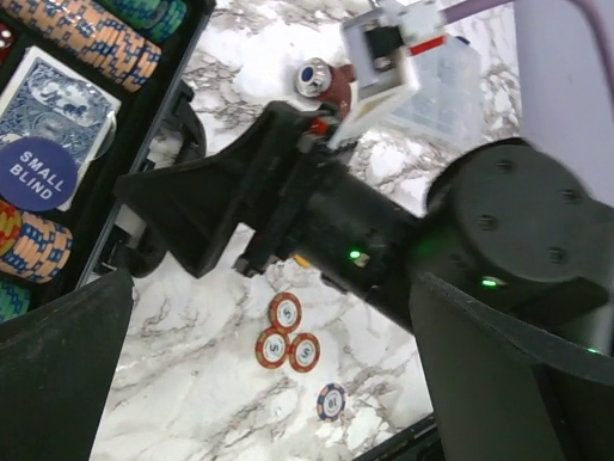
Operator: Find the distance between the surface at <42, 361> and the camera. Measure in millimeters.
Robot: Looks like 96 mm.
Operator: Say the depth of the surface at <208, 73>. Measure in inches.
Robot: About 16.3 in from the camera.
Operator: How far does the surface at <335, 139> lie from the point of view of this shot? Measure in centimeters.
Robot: Its depth is about 23.4 cm.
